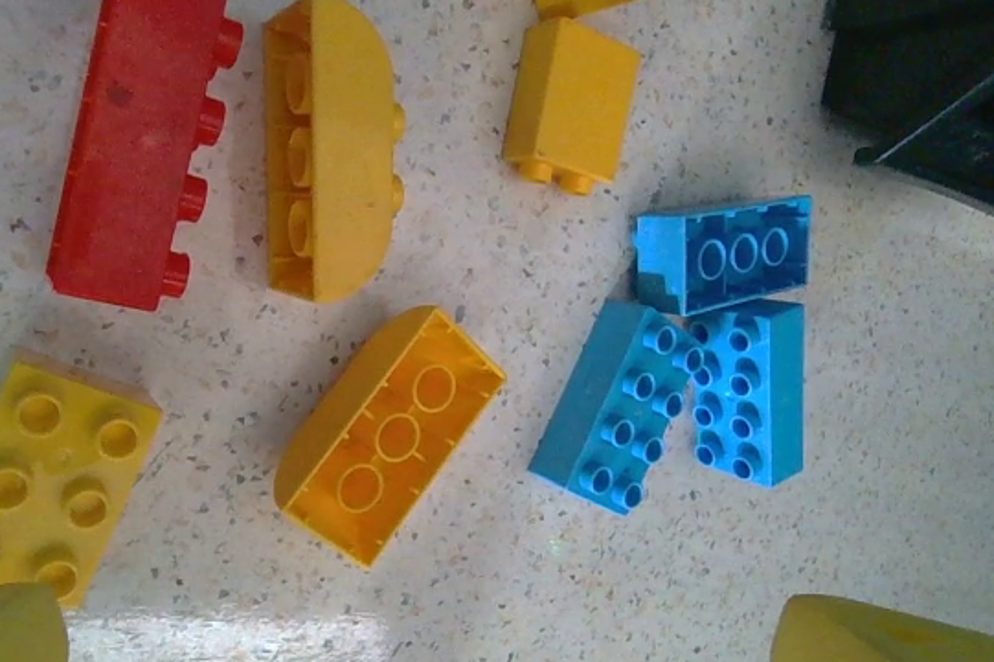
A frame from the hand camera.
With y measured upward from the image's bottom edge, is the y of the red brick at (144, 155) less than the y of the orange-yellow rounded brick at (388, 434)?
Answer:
no
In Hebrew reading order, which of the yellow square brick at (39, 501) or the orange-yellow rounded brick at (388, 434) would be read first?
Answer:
the orange-yellow rounded brick
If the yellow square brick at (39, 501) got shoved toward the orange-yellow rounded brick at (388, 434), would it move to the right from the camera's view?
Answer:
yes
